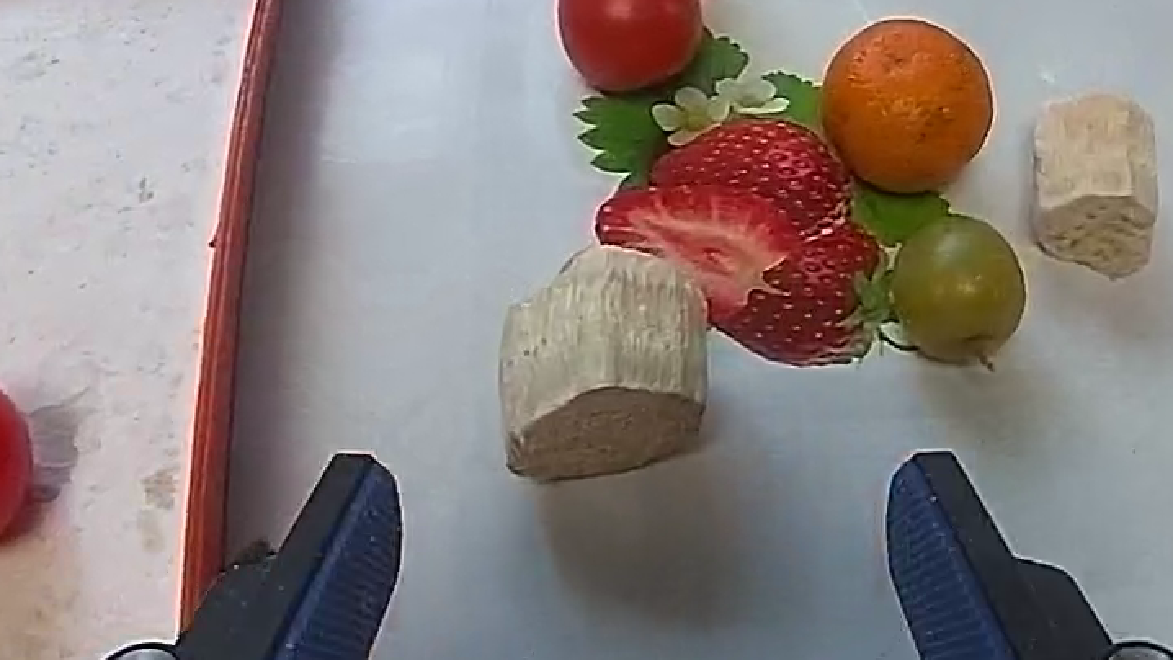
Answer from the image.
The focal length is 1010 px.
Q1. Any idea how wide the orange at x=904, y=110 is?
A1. 1.4 inches

